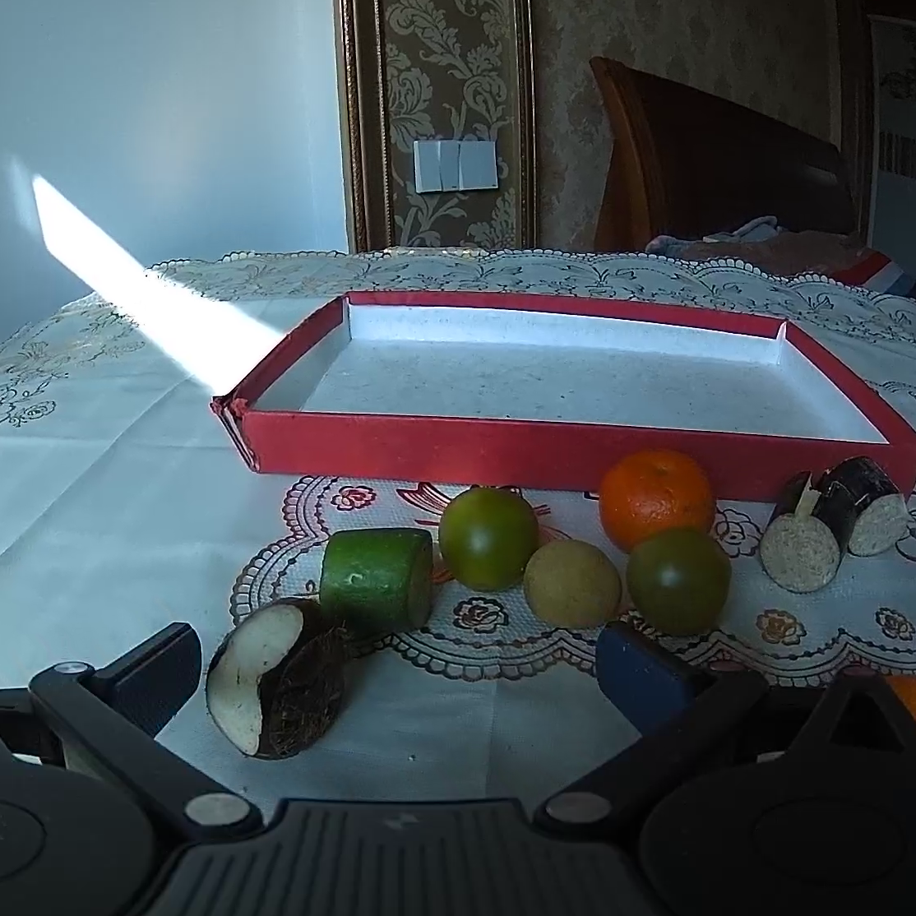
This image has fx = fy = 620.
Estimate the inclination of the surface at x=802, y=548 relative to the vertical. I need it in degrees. 1
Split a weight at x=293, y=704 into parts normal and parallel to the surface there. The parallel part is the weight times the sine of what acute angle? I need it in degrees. 83
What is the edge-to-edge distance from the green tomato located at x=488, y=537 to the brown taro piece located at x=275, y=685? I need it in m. 0.054
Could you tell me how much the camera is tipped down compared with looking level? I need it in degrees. 30
